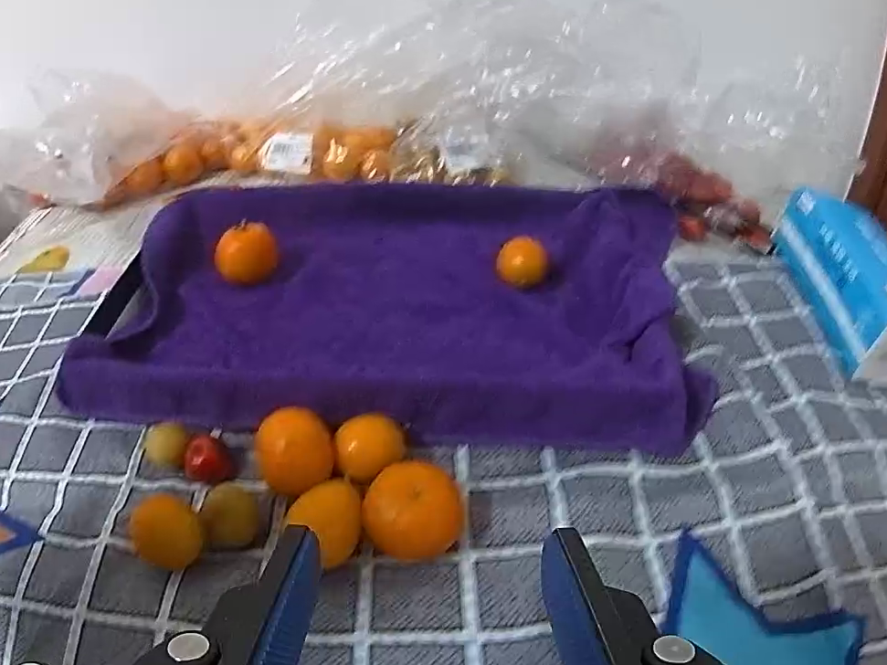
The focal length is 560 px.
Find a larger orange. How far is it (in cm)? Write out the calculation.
Position in the image: (412, 502)
Endpoints: (362, 510), (463, 510)
Size in the image = 463 − 362 = 101 px
Physical size ≈ 4.1 cm
Distance = focal length × physical size ÷ size in the image = 560 × 4.1 ÷ 101 = 22.7 cm
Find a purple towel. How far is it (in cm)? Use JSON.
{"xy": [386, 309], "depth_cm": 34.1}
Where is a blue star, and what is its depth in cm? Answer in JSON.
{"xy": [712, 614], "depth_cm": 20.6}
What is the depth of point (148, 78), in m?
0.495
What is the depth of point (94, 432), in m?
0.277
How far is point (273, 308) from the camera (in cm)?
34.3
